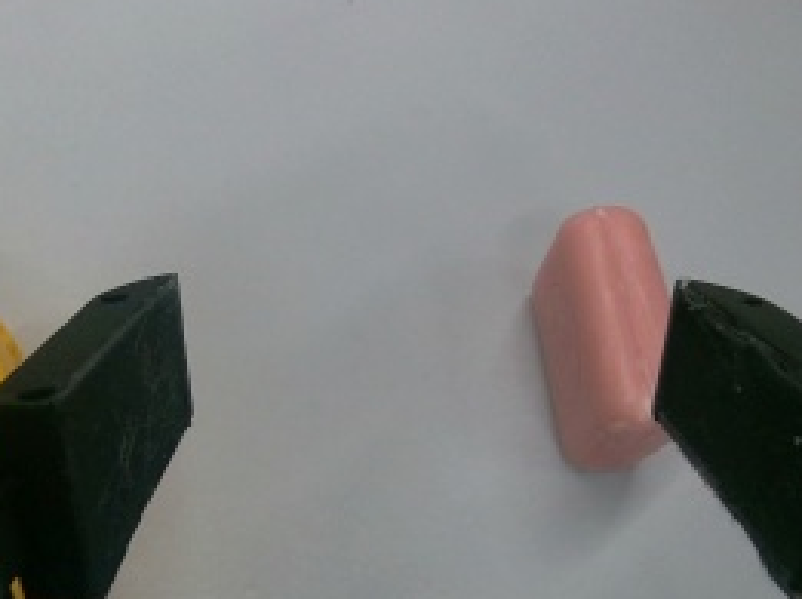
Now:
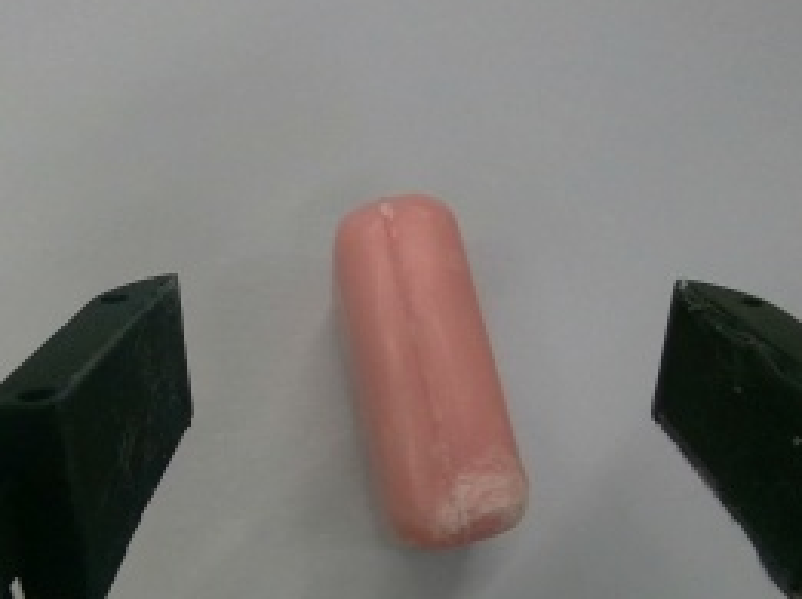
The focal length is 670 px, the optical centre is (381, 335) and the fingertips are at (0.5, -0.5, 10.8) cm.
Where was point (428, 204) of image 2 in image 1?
[628, 213]
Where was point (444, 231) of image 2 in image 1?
[639, 231]
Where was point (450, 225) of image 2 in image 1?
[642, 228]
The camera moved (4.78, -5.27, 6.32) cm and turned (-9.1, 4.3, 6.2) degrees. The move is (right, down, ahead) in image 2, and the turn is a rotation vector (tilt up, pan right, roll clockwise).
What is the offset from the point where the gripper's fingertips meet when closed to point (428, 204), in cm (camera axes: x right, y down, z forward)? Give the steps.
In image 1: (628, 213)
Lens distortion: small
Without the rotation = (628, 213) rotated by (9.1, -4.3, -6.2) degrees = (562, 79)
Parallax in x = 562 − 428 = 134 px
Pixels from centre = 562 − 381 = 181 px
Depth = (focal length × move right − pixels from centre × move ahead) ÷ parallax = (670 × 4.78 − 181 × 6.32) ÷ 134 = (3202.6 − 1143.92) ÷ 134 = 2058.68 ÷ 134 = 15.4 cm
Right of the camera = (x − centre x) × depth ÷ focal length = (428 − 381) × 15.4 ÷ 670 = 1.1 cm
Down from the camera = (y − centre y) × depth ÷ focal length = (204 − 335) × 15.4 ÷ 670 = -3.0 cm
From the fingertips = (right, down, depth) − fingertips = (1.1, -3.0, 15.4) − (0.5, -0.5, 10.8) = (0.6, -2.5, 4.6) cm
Between the fingers? no
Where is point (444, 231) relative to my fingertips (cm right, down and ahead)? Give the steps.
In image 1: (639, 231)
Lens distortion: small
Without the rotation = (639, 231) rotated by (9.1, -4.3, -6.2) degrees = (573, 97)
Parallax in y = 97 − 231 = -134 px
Pixels from centre = 97 − 335 = -238 px
Depth = (focal length × move down − pixels from centre × move ahead) ÷ parallax = (670 × (-5.27) − (-238) × 6.32) ÷ (-134) = (-3530.9 − (-1504.16)) ÷ (-134) = -2026.74 ÷ (-134) = 15.1 cm
Right of the camera = (x − centre x) × depth ÷ focal length = (444 − 381) × 15.1 ÷ 670 = 1.4 cm
Down from the camera = (y − centre y) × depth ÷ focal length = (231 − 335) × 15.1 ÷ 670 = -2.3 cm
From the fingertips = (right, down, depth) − fingertips = (1.4, -2.3, 15.1) − (0.5, -0.5, 10.8) = (0.9, -1.8, 4.3) cm
Between the fingers? no
